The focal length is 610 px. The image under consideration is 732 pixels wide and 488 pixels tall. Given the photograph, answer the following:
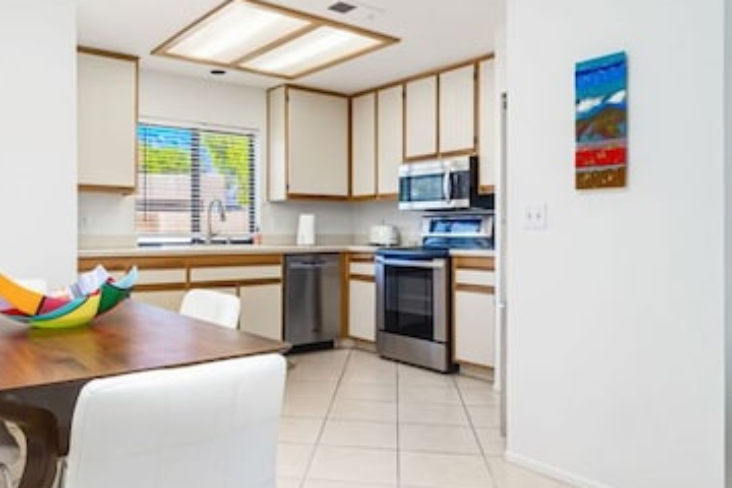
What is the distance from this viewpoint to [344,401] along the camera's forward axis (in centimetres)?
363

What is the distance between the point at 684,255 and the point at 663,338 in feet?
1.00

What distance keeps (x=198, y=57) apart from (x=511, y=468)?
129 inches

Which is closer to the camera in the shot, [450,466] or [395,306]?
[450,466]

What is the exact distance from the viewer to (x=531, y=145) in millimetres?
2704

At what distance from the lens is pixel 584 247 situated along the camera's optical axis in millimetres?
2521

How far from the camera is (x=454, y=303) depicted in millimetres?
4284

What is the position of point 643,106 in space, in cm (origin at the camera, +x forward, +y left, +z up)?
(232, -99, 50)

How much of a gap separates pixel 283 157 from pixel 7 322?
3.44 m

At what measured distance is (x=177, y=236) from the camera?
15.9 feet

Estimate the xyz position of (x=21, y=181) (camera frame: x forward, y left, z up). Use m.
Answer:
(2.96, 1.78, 0.32)

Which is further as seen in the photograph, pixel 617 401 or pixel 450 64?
pixel 450 64

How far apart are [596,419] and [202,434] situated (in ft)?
6.28

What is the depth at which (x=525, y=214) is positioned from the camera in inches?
108

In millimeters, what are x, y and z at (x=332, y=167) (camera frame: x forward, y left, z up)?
(5423, 317, 683)

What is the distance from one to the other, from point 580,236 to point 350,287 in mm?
2823

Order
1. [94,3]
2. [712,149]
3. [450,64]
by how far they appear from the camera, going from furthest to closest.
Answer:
[450,64] > [94,3] > [712,149]

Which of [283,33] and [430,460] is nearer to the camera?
[430,460]

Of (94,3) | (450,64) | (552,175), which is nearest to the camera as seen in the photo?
(552,175)

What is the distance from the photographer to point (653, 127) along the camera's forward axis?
2.31 m

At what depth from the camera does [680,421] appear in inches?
89.7

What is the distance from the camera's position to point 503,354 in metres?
3.34

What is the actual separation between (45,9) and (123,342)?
2351 millimetres
